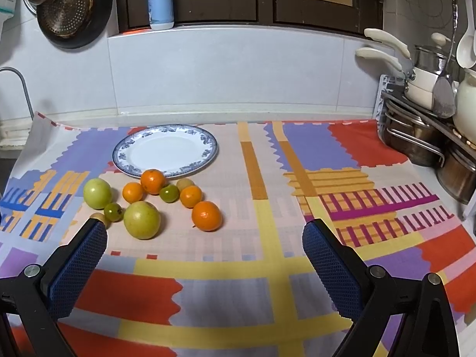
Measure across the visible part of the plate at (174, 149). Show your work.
Physical size: about 22.2 cm
Edge pixels: (113, 151), (217, 151)
Size in the image = 217 - 113 = 104 px
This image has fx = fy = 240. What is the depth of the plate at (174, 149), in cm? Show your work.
Depth = focal length * physical size / size in the image = 240 * 22.2 / 104 = 51.2 cm
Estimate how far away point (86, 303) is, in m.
0.20
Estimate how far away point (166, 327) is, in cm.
19.0
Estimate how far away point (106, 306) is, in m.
0.20
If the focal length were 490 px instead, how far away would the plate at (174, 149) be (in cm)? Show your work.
Depth = focal length * physical size / size in the image = 490 * 22.2 / 104 = 104.6 cm
